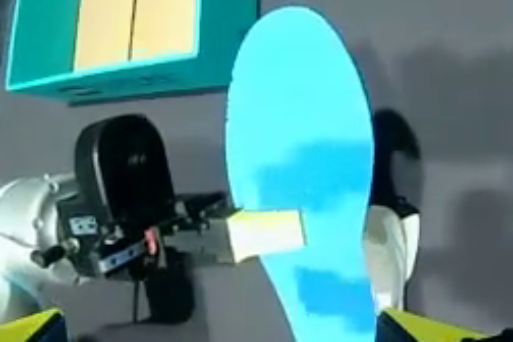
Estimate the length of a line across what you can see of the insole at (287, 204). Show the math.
Real size ≈ 7.5 cm
Edges: (239, 206), (368, 203)
Apparent size = √((368 - 239)² + (206 - 203)²) = 129 px
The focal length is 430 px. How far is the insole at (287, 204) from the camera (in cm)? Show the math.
Distance = focal length × real size / apparent size = 430 × 7.5 / 129 = 25.0 cm
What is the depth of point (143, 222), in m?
0.270
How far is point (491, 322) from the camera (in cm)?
38.7
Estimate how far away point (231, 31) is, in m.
0.485
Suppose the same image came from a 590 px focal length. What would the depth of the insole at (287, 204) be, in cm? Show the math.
Distance = focal length × real size / apparent size = 590 × 7.5 / 129 = 34.3 cm
